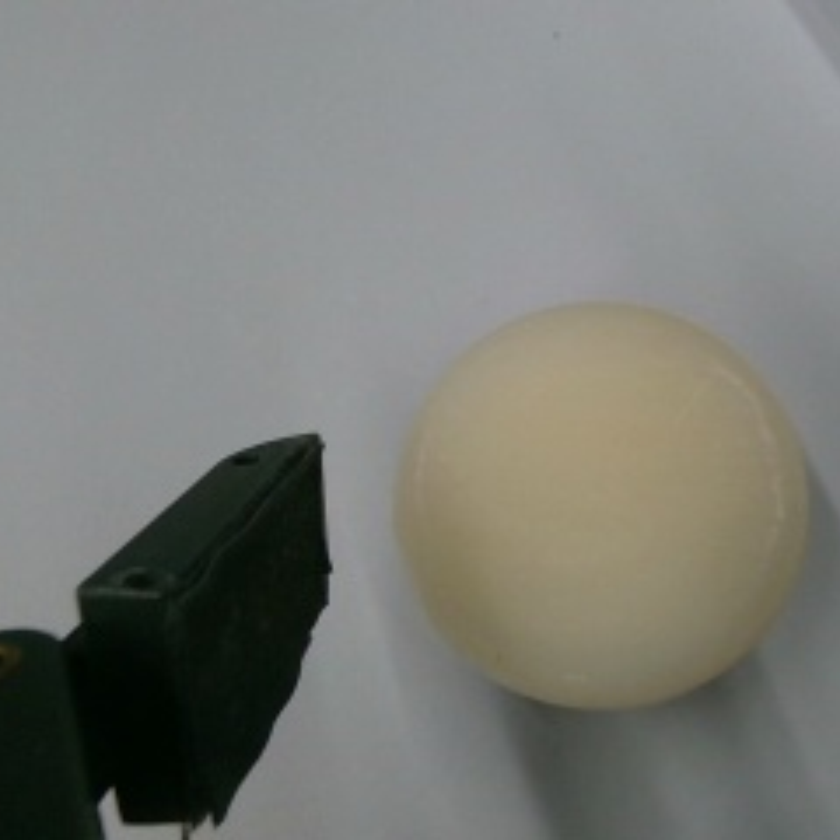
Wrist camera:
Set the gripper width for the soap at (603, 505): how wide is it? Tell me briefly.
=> Just about 65mm.
